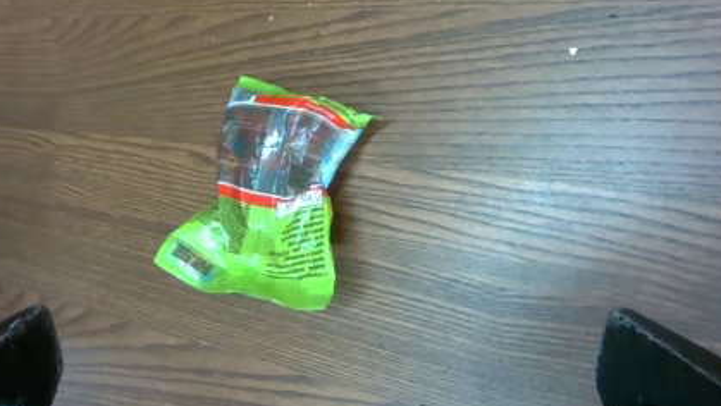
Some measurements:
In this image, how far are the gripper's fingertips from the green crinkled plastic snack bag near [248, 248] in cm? 31.7 cm
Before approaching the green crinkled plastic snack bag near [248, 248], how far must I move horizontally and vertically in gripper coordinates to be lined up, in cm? 5.7 cm to the left and 17.2 cm down
